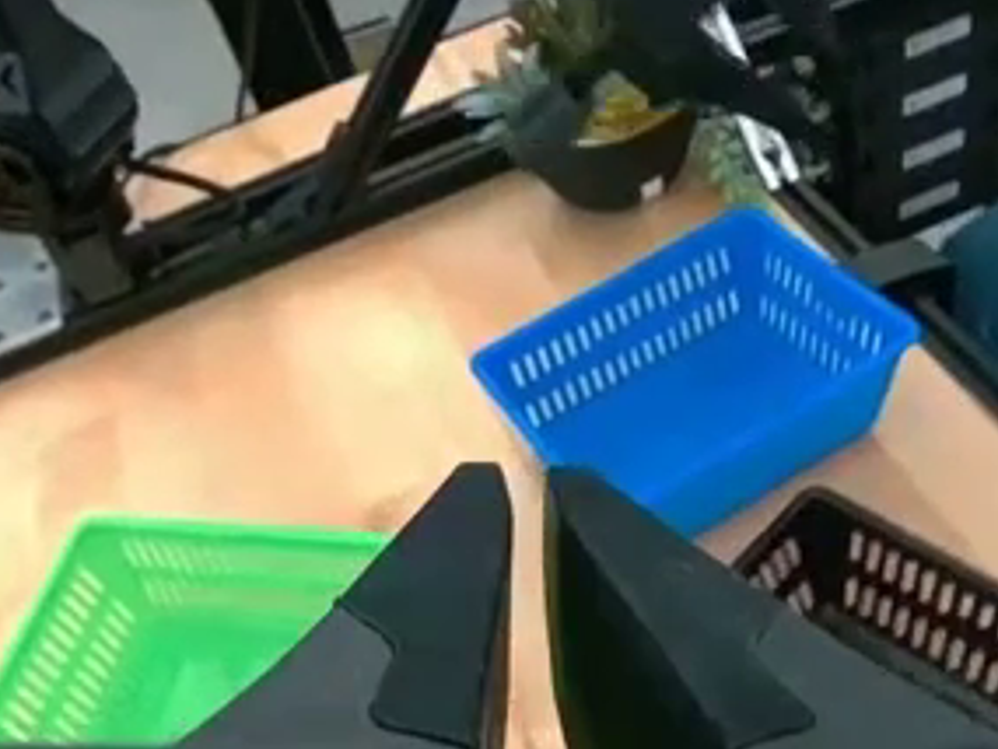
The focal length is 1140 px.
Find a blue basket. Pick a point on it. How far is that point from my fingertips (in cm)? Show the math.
Where the fingertips would meet: pixel (524, 531), depth ≈ 11.0 cm
Blue basket: pixel (695, 379), depth ≈ 52.6 cm
Forward = object depth - fingertip depth = 52.6 - 11.0 = 41.6 cm
Right of the fingertips ≈ 11.8 cm
Down from the fingertips ≈ 0.3 cm
Distance = sqrt(forward^2 + right^2 + down^2) = sqrt(41.6^2 + 11.8^2 + 0.3^2) = 43.2 cm
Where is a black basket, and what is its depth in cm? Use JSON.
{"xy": [905, 603], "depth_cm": 39.5}
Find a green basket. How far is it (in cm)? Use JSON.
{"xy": [180, 603], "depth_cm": 50.1}
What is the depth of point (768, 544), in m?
0.40
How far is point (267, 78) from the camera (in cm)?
100.6
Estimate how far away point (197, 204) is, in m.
0.72
